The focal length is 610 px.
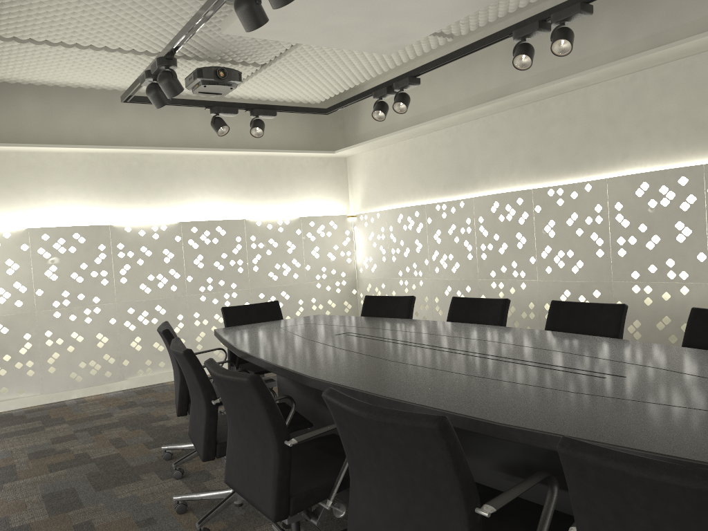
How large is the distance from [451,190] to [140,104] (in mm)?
2797

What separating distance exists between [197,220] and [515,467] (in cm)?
436

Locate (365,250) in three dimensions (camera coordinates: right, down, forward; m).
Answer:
(0.12, -0.15, 6.19)

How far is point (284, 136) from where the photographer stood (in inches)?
240

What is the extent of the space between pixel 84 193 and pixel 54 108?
72 centimetres

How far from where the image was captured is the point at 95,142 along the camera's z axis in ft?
16.9

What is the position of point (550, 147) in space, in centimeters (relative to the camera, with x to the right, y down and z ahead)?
(136, -82, 426)

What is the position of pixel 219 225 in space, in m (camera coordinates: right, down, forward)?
(-1.22, -0.37, 5.56)

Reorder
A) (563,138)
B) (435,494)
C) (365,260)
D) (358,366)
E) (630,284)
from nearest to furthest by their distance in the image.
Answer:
(435,494), (358,366), (630,284), (563,138), (365,260)

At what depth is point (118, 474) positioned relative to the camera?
320 centimetres

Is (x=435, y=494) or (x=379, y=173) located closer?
(x=435, y=494)

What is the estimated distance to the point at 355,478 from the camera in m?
1.57

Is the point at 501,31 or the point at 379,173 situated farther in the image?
the point at 379,173

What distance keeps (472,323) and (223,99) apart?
3675 mm

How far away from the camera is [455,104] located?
5025 millimetres

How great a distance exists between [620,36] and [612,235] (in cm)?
122

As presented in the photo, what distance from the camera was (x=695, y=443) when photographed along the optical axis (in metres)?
1.26

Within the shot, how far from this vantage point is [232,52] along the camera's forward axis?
4.28 metres

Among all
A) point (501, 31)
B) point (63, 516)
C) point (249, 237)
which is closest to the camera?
point (63, 516)

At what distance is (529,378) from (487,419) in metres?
0.45

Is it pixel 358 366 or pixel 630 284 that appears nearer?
pixel 358 366

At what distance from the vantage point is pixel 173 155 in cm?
549

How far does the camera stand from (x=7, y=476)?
329cm
